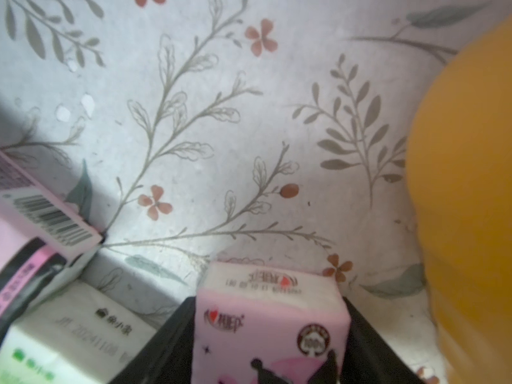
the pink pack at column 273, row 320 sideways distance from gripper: Right 0.2 cm
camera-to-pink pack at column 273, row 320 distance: 7.2 cm
